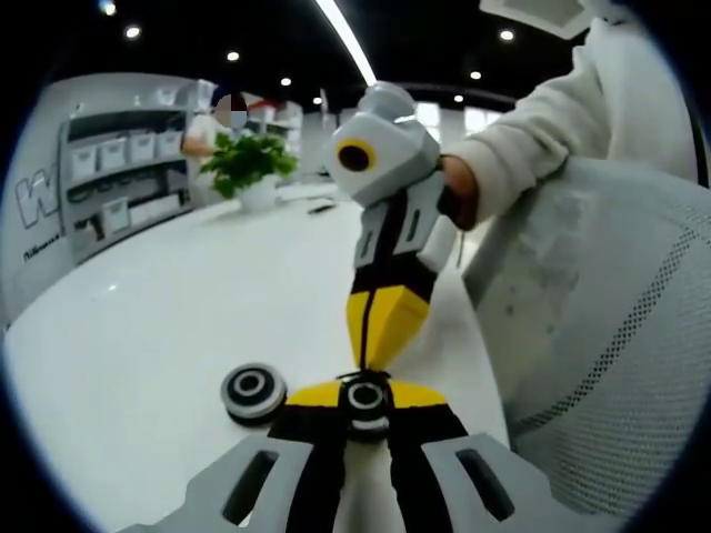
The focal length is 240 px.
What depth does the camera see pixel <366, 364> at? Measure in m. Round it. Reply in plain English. The depth of pixel <366, 364> is 0.12 m.
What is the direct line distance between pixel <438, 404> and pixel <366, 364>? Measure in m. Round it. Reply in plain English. Pixel <438, 404> and pixel <366, 364> sit about 0.05 m from each other.
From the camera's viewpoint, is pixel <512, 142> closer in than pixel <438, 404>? no
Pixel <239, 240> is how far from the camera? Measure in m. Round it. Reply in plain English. Pixel <239, 240> has a depth from the camera of 0.46 m.
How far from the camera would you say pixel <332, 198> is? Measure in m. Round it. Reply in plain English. The distance from the camera to pixel <332, 198> comes out to 0.95 m.
